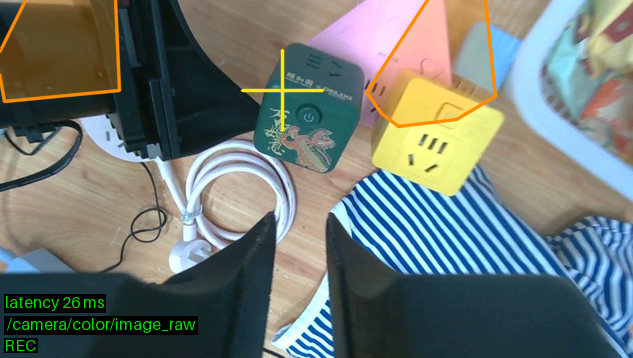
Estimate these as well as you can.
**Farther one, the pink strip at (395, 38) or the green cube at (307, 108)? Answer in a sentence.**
The pink strip is further away.

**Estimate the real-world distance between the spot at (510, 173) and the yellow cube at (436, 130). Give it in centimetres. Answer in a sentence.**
The distance is about 13.9 centimeters.

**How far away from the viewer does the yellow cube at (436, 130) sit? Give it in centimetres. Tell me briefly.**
Somewhere near 18.9 centimeters.

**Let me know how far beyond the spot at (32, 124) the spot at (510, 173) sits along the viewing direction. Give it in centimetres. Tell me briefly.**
Something like 12.5 centimeters.

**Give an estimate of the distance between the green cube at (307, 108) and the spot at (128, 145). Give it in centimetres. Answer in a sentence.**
I get 9.8 centimeters.

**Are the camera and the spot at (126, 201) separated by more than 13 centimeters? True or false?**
True.

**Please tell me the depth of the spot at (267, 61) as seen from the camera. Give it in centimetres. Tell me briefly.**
About 27.8 centimeters.

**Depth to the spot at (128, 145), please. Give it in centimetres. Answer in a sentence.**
The depth is 16.9 centimeters.

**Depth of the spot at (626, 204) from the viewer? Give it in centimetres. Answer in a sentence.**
That's 27.9 centimeters.

